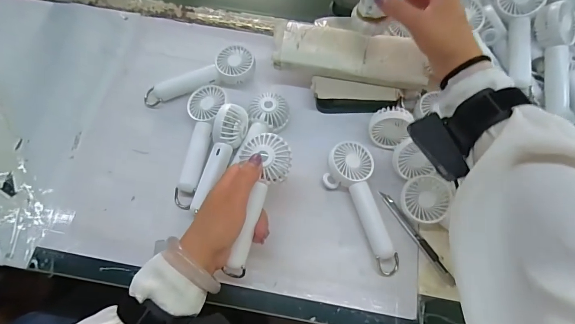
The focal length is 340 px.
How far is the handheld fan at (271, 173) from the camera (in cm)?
36.9
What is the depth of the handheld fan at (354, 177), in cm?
42.7
